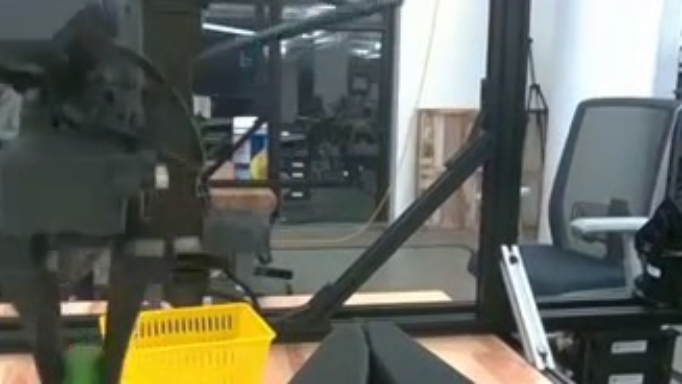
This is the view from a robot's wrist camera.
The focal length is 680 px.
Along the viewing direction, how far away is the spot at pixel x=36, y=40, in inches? 9.4in.
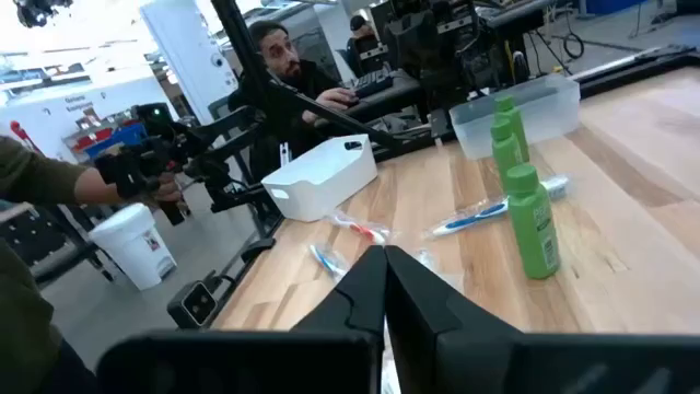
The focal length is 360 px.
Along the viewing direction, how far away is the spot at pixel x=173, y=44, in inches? 136.5in.
